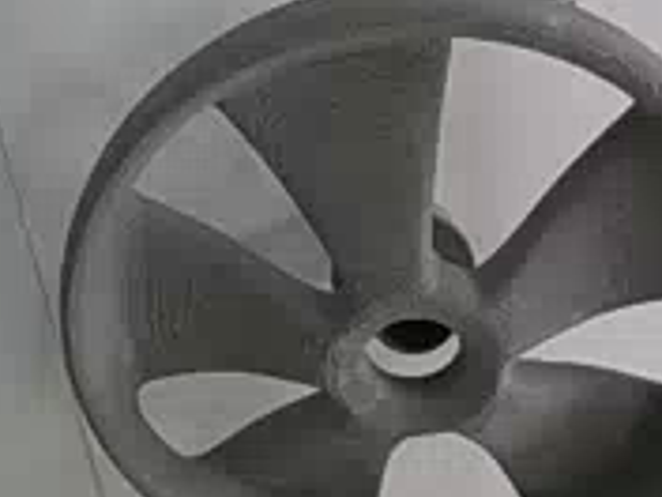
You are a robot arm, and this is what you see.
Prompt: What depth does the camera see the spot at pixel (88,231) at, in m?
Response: Its depth is about 0.301m.

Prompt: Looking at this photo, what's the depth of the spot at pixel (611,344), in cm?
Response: It's 48.8cm away.

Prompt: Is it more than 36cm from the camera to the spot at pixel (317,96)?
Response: No

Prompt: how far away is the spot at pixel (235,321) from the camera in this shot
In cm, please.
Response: It's roughly 34.1cm from the lens.

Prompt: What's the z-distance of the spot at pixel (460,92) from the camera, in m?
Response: Around 0.427m.

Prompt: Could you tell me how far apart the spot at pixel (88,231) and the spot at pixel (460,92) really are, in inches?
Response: Looks like 8.5in.

